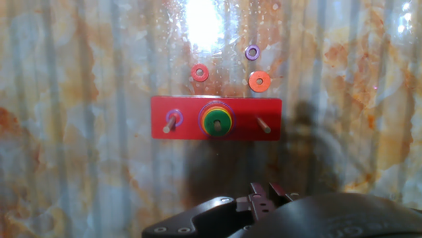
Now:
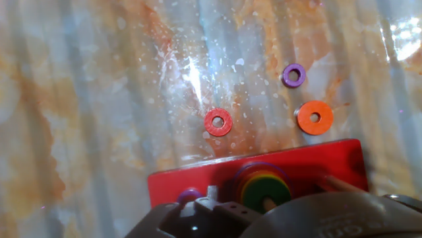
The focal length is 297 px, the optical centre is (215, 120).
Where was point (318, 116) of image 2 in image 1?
[262, 81]
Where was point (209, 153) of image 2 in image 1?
[191, 91]
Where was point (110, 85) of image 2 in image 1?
[135, 34]
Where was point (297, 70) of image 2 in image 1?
[255, 49]
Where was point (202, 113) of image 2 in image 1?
[191, 64]
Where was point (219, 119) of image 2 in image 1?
[200, 71]
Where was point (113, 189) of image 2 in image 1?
[128, 100]
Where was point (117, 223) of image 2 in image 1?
[128, 121]
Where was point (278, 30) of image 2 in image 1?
[250, 20]
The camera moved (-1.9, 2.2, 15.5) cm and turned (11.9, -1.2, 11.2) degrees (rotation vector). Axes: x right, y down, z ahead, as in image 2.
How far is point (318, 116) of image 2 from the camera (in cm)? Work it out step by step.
Match in image 1: (262, 81)
Lens distortion: small
With the camera's turn undone = (262, 81) rotated by (-11.9, 1.2, -11.2) degrees = (266, 134)
Shift in x = 266 - 318 = -52 px
Pixels from centre = 266 - 215 = 51 px
Depth = (focal length × move right - pixels from centre × move ahead) / shift = (297 × (-1.9) - 51 × 15.5) / (-52) = (-564.3 - 790.5) / (-52) = -1354.8 / (-52) = 26.1 cm
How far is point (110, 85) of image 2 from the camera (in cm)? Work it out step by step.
Match in image 1: (135, 34)
Lens distortion: small
With the camera's turn undone = (135, 34) rotated by (-11.9, 1.2, -11.2) degrees = (135, 114)
Shift in y = 114 - 85 = 29 px
Pixels from centre = 114 - 120 = -6 px
Depth = (focal length × move down - pixels from centre × move ahead) / shift = (297 × 2.2 - (-6) × 15.5) / 29 = (653.4 - (-93)) / 29 = 746.4 / 29 = 25.7 cm
